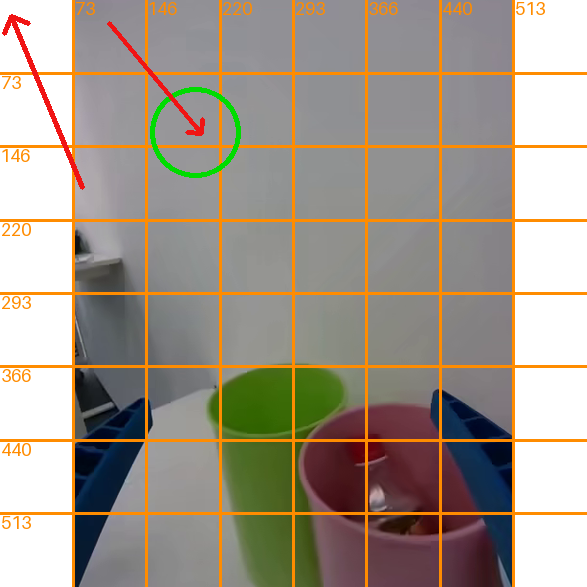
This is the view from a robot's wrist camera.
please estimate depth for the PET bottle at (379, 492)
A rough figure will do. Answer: 369 mm
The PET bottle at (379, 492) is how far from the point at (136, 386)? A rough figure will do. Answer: 1304 mm
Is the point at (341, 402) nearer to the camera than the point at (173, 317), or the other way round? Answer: the point at (341, 402)
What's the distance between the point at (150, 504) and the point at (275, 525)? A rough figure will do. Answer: 299 mm
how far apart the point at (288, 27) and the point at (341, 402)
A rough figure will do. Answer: 510 mm
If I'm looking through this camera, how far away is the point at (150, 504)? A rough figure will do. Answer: 582 mm
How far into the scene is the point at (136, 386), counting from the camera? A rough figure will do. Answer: 1457 mm
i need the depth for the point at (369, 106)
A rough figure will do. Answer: 459 mm
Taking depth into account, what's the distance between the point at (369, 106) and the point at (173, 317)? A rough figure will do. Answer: 789 mm
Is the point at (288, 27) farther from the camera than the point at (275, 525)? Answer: yes
